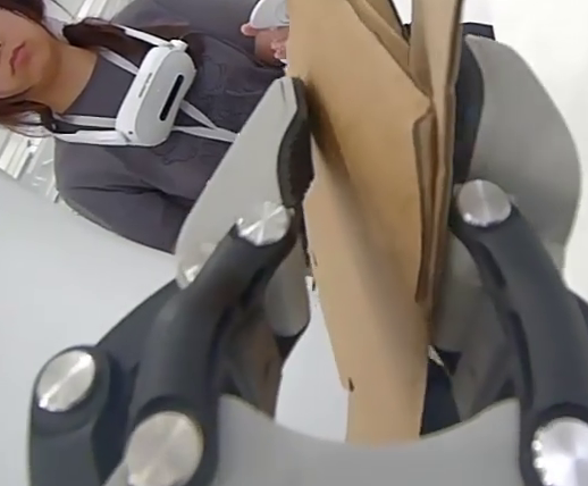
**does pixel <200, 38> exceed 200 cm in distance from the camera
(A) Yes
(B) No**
(B) No

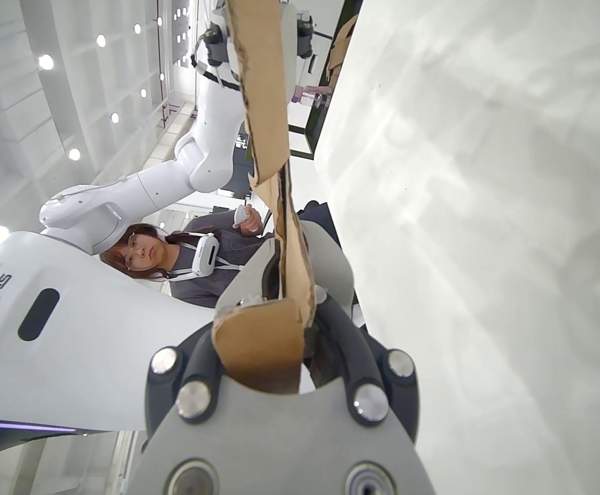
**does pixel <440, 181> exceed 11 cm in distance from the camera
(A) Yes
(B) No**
(A) Yes

